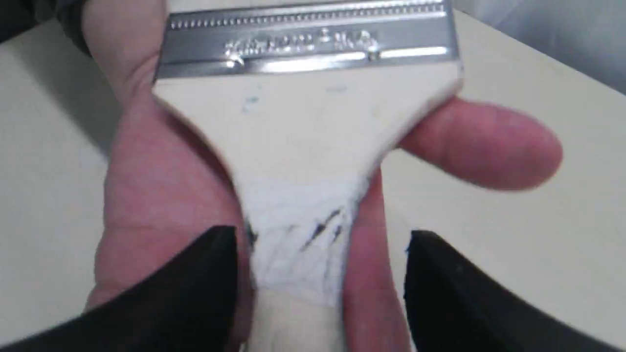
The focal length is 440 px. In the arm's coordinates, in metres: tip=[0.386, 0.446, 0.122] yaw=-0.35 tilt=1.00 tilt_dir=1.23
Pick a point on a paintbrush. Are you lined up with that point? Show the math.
Paintbrush: pixel (302, 121)
Spot straight below the gripper: (321, 261)
Gap right in the picture ≈ -0.006 m
Gap up in the picture ≈ 0.029 m
Picture right, in the arm's axes = (cos(yaw), sin(yaw)) = (cos(-0.35), sin(-0.35)) = (0.939, -0.343)
Picture up, in the arm's axes = (-sin(yaw), cos(yaw)) = (0.343, 0.939)
Move = gap right × picture right + gap up × picture up = -0.006 × (0.939, -0.343) + 0.029 × (0.343, 0.939) = (0.004, 0.029) m
Target = tip + move = (0.386, 0.446) + (0.004, 0.029) = (0.390, 0.475) m
Distance to move = √(0.004² + 0.029²) = 0.029 m
Lined up (within 0.02 m)? 0.029 ≥ 0.02, so no
